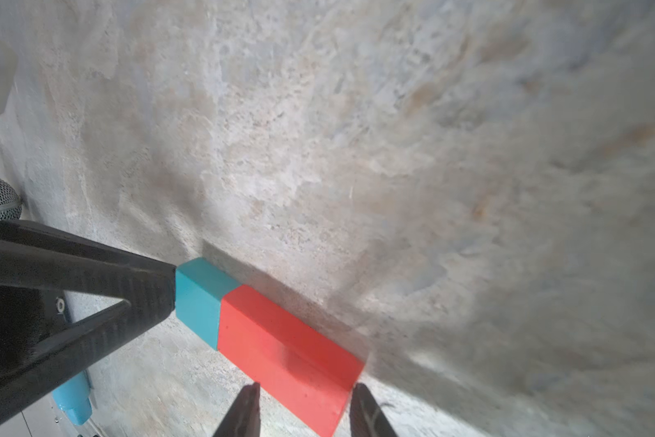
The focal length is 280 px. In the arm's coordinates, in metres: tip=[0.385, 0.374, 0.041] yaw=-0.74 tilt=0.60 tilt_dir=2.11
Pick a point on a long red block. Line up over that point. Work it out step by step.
Long red block: pixel (302, 368)
Spot straight below the gripper: (314, 383)
Error right in the image ~ -0.005 m
Error up in the image ~ 0.004 m
Image right, in the arm's axes = (cos(yaw), sin(yaw)) = (cos(-0.74), sin(-0.74)) = (0.738, -0.674)
Image up, in the arm's axes = (-sin(yaw), cos(yaw)) = (0.674, 0.738)
Move = error right * image right + error up * image up = -0.005 * (0.738, -0.674) + 0.004 * (0.674, 0.738) = (-0.001, 0.006) m
Target = tip + move = (0.385, 0.374) + (-0.001, 0.006) = (0.384, 0.380) m
Length of the move = sqrt((-0.001)**2 + 0.006**2) = 0.006 m
Lined up before moving (within 0.02 m)? 0.006 < 0.02, so yes
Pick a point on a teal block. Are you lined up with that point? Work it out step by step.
Teal block: pixel (204, 284)
Spot straight below the gripper: (314, 383)
Error right in the image ~ -0.059 m
Error up in the image ~ 0.020 m
Image right, in the arm's axes = (cos(yaw), sin(yaw)) = (cos(-0.74), sin(-0.74)) = (0.738, -0.674)
Image up, in the arm's axes = (-sin(yaw), cos(yaw)) = (0.674, 0.738)
Move = error right * image right + error up * image up = -0.059 * (0.738, -0.674) + 0.020 * (0.674, 0.738) = (-0.030, 0.055) m
Target = tip + move = (0.385, 0.374) + (-0.030, 0.055) = (0.355, 0.429) m
Length of the move = sqrt((-0.030)**2 + 0.055**2) = 0.063 m
Lined up (within 0.02 m)? 0.063 >= 0.02, so no
